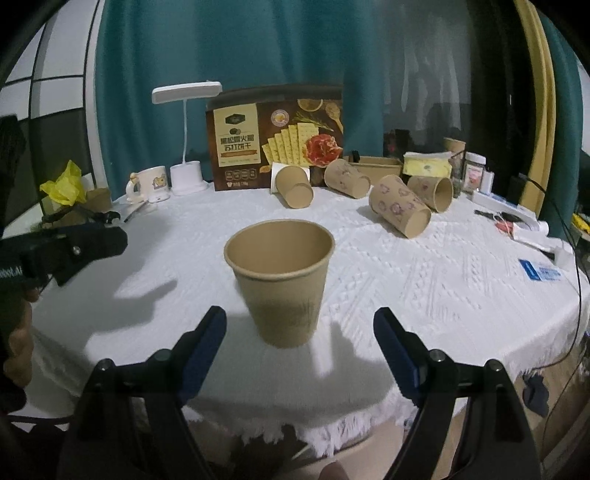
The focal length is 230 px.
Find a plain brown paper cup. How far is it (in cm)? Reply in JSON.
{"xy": [282, 284], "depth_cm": 12.7}
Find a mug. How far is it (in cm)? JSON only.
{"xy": [153, 183], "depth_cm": 51.9}
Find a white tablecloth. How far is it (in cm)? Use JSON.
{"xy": [406, 281], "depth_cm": 23.1}
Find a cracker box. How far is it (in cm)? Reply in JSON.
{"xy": [275, 137], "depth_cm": 48.1}
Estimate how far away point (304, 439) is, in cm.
10.7
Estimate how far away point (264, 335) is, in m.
0.171
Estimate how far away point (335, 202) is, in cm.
44.1
